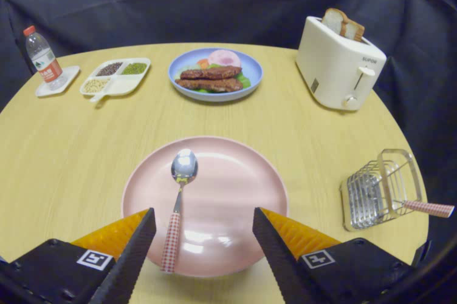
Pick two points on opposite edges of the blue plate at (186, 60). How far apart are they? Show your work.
Actual size: about 20.6 cm
Opposite edges: (168, 74), (262, 74)
Size in the image = 262 - 168 = 94 px
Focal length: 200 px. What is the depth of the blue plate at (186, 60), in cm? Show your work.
Distance = focal length * actual size / size in the image = 200 * 20.6 / 94 = 43.8 cm
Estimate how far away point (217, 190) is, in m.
0.249
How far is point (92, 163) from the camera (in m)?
0.279
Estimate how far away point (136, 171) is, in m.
0.236
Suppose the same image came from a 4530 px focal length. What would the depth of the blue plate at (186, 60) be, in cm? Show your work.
Distance = focal length * actual size / size in the image = 4530 * 20.6 / 94 = 992.7 cm
